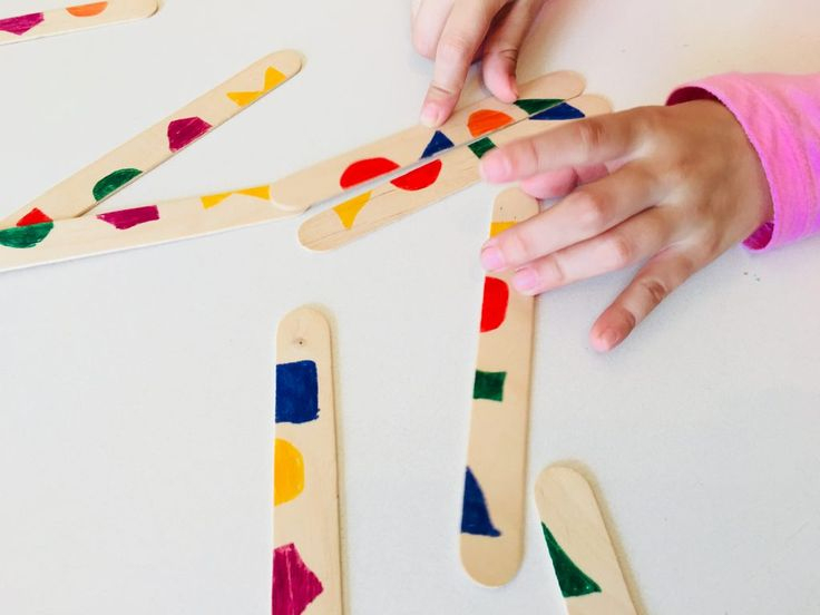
- estimated depth of the wooden craft stick at [498, 419]: 14.6 inches
- the wooden craft stick at [498, 419] width: 0.7 inches
